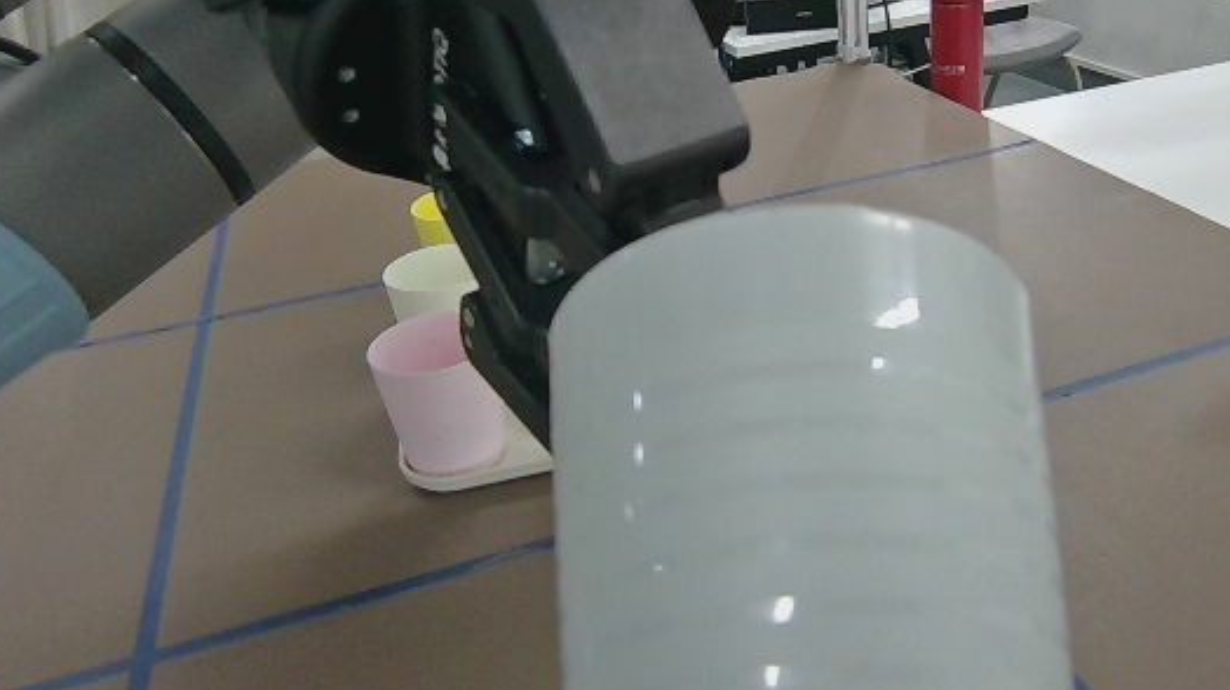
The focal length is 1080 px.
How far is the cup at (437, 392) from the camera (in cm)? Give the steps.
Actual span: about 10.1 cm
Edge pixels: (410, 317), (467, 471)
Span in the image = sqrt((467 - 410)^2 + (471 - 317)^2) = 164 px
Distance from the camera = focal length * actual span / span in the image = 1080 * 10.1 / 164 = 66.5 cm
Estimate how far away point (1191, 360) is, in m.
0.71
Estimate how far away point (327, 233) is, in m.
1.06
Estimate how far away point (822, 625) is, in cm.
12.8
